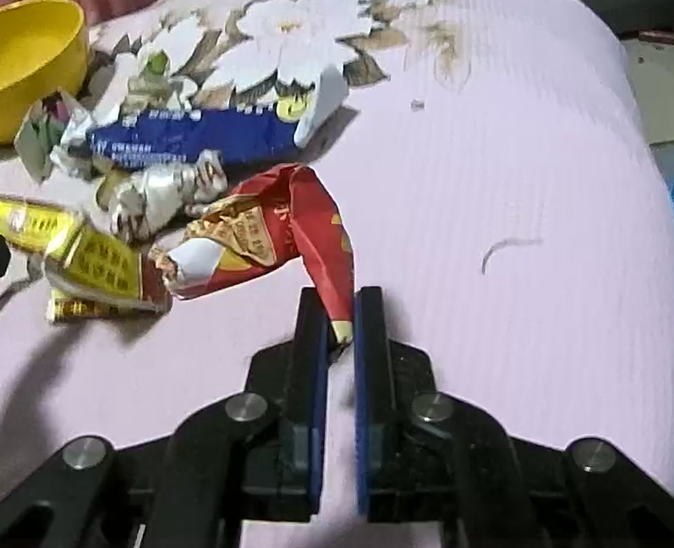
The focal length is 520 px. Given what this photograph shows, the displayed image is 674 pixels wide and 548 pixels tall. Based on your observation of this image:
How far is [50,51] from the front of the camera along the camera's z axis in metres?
0.36

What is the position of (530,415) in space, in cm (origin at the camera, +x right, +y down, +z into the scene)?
(5.7, 4.4, 14.4)

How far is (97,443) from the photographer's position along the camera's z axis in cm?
7.3

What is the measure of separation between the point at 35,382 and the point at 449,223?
7.04 inches

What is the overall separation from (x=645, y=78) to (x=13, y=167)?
112.6 centimetres

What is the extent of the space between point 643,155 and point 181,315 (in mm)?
207

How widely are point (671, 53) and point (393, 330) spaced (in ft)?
3.85

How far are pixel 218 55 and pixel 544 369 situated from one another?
269mm

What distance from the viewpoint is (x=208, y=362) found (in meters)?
0.18

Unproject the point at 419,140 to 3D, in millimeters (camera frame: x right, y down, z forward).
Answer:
(37, -59, 223)

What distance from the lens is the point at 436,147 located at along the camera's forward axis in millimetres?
218

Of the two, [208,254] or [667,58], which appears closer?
[208,254]

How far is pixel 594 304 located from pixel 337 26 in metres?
0.22

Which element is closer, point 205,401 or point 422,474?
point 422,474

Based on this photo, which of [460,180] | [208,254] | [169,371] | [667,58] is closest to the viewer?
[208,254]

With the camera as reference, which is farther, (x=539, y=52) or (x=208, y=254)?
(x=539, y=52)

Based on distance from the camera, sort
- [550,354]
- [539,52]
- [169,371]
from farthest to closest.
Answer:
[539,52] → [169,371] → [550,354]

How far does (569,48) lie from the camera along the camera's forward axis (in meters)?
0.25

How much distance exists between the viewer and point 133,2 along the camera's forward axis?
1.823 feet

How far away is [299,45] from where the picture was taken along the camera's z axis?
284 mm

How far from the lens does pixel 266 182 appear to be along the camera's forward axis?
12.9cm

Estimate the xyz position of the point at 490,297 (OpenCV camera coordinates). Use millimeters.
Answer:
(51, 9, 170)

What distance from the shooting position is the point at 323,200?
0.422 feet
